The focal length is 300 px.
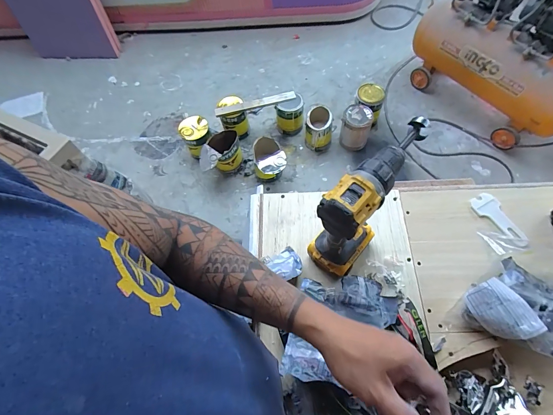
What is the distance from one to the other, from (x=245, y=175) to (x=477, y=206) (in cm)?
129.0

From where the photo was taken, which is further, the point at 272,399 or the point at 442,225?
the point at 442,225

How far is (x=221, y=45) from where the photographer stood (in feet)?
7.26

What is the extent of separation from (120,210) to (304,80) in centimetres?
201.7

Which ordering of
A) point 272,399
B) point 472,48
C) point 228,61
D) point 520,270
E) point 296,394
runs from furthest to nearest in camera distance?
point 228,61, point 472,48, point 520,270, point 296,394, point 272,399

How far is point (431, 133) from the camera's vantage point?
176.9 cm

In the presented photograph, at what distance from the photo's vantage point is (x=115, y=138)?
1888 mm

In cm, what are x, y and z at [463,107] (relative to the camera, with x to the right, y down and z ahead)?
(120.8, -64.3, 189.9)

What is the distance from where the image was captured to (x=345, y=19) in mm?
2267

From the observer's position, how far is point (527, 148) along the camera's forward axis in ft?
5.26

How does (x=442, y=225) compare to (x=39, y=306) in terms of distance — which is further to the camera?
(x=442, y=225)

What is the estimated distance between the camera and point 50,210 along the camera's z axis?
0.679ft

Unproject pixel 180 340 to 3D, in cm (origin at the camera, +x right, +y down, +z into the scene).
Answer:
(-7.9, 11.1, 24.8)

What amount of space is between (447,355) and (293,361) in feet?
0.85

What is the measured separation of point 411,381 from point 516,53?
1.83m

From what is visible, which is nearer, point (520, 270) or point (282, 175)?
point (520, 270)

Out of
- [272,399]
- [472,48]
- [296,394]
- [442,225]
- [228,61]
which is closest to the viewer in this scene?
[272,399]

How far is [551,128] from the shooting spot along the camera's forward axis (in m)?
1.44

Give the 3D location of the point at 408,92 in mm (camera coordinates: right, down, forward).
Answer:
(867, -753, 1934)

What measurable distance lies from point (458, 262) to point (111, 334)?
573mm

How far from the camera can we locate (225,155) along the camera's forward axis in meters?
1.58

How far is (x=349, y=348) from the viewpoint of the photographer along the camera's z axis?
30.3 cm

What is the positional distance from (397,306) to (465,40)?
1.73 metres
